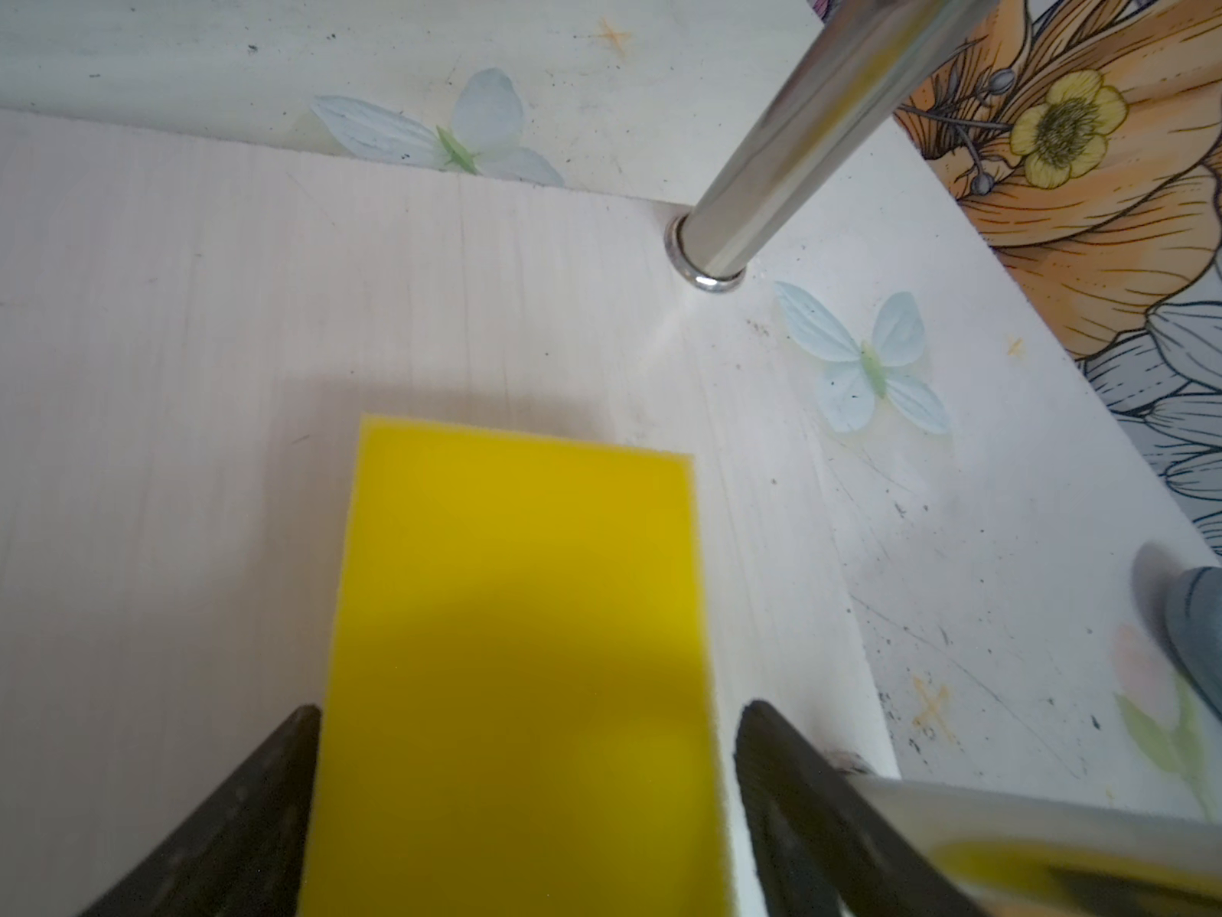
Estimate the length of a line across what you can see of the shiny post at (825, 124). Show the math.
True span ~ 2.3 cm
Opposite edges: (783, 85), (853, 151)
Span in pixels = sqrt((853 - 783)**2 + (151 - 85)**2) = 96 px
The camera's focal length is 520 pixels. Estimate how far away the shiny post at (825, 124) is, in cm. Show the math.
Distance from the camera = focal length * true span / span in pixels = 520 * 2.3 / 96 = 12.5 cm
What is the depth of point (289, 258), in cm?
13.6
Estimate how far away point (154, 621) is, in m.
0.102
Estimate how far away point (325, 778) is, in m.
0.072
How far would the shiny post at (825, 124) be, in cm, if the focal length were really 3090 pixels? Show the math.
Distance from the camera = focal length * true span / span in pixels = 3090 * 2.3 / 96 = 74.0 cm
